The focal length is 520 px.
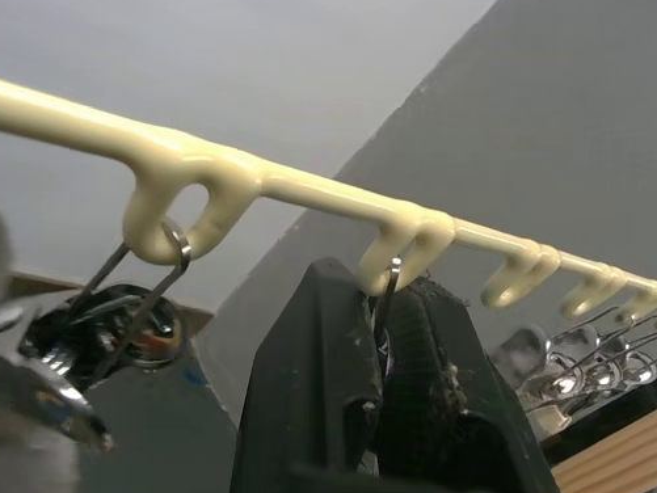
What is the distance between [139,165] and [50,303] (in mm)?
108

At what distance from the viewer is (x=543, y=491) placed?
0.195 feet

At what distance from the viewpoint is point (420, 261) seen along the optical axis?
87 millimetres

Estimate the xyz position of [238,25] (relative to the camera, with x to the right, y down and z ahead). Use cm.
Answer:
(-12.5, -30.4, 71.6)

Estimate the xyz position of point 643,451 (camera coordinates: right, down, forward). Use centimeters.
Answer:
(26.9, 17.5, 44.1)

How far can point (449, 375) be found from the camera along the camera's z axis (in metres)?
0.067

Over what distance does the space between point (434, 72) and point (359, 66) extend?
0.125m

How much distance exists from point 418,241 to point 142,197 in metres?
0.044

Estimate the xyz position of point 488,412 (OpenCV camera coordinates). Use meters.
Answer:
(0.019, 0.020, 0.063)

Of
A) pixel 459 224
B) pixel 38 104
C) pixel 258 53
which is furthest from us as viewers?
pixel 258 53

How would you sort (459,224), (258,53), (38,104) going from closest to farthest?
1. (38,104)
2. (459,224)
3. (258,53)

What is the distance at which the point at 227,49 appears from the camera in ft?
2.429

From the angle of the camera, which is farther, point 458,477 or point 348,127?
point 348,127

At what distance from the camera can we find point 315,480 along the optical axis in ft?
0.165

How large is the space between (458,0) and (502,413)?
90.2 cm

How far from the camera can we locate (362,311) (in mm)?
77

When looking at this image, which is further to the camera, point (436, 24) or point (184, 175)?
point (436, 24)

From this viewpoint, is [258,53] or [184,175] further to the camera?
[258,53]

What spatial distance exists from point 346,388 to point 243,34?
2.453 feet

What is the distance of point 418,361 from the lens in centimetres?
7.3

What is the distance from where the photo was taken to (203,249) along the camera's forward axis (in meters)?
0.082

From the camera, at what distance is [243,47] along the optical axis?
74.9cm

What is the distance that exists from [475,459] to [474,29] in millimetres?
864
